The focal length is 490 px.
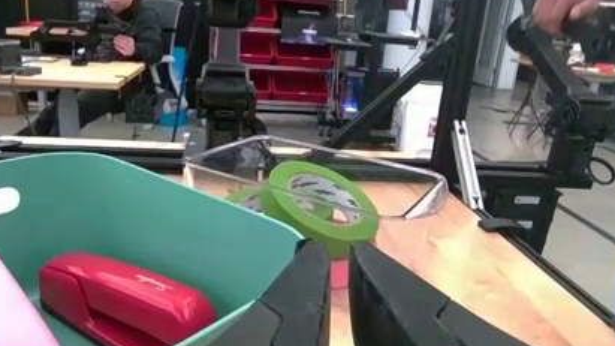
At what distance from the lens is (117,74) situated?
2.188 meters

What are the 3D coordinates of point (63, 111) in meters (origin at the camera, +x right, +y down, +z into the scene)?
(-1.168, -0.293, 2.288)

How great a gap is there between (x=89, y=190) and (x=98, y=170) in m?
0.020

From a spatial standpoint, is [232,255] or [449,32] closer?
[232,255]

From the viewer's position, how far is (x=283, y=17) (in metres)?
4.235

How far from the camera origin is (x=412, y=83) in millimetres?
754

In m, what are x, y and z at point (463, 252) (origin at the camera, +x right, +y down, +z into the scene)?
(0.182, 0.093, 0.571)

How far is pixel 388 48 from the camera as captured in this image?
14.686ft

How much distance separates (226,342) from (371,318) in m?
0.032

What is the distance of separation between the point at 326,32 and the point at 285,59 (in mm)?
450

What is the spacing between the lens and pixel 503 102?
4722 mm

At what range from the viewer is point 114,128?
298.8 cm

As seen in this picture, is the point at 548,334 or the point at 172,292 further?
the point at 548,334

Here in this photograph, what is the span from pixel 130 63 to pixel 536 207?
223.0cm

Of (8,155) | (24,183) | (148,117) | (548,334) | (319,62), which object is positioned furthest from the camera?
(319,62)

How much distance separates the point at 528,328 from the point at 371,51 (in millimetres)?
4204

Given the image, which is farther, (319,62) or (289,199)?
(319,62)

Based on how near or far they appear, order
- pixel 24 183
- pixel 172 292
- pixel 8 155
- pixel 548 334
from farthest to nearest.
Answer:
pixel 8 155
pixel 548 334
pixel 24 183
pixel 172 292

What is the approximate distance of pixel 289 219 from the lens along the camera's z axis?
17.38 inches

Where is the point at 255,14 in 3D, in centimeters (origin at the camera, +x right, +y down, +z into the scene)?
(-7.0, -21.2, 64.9)

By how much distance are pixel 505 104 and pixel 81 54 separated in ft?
12.519

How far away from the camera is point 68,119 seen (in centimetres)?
231.1

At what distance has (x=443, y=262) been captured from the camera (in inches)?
21.30
